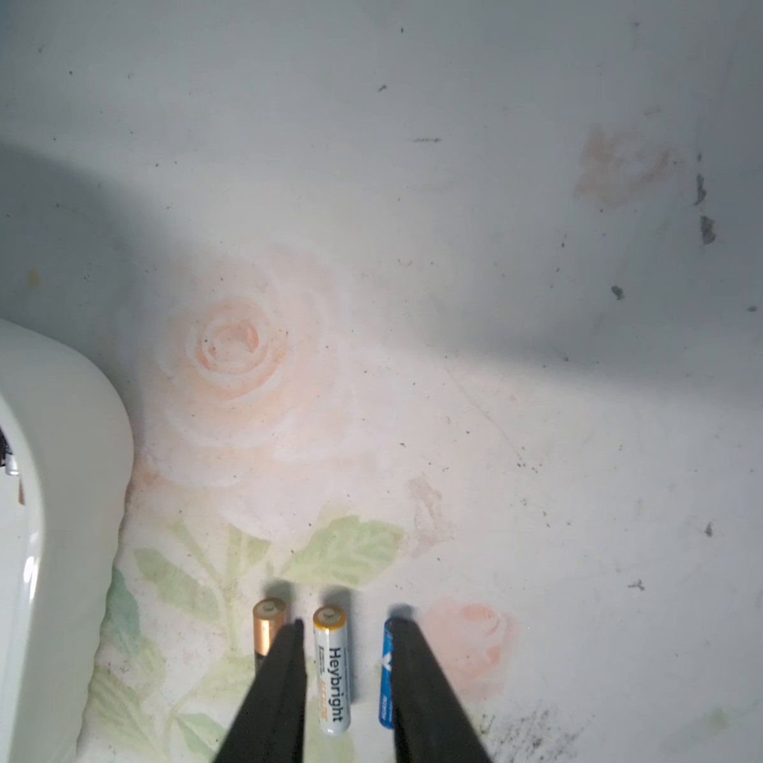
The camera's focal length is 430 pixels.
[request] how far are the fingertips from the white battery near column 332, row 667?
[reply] It's 3.9 inches.
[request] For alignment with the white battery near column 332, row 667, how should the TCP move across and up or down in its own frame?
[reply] The gripper should go 0.1 inches left and 3.4 inches down.
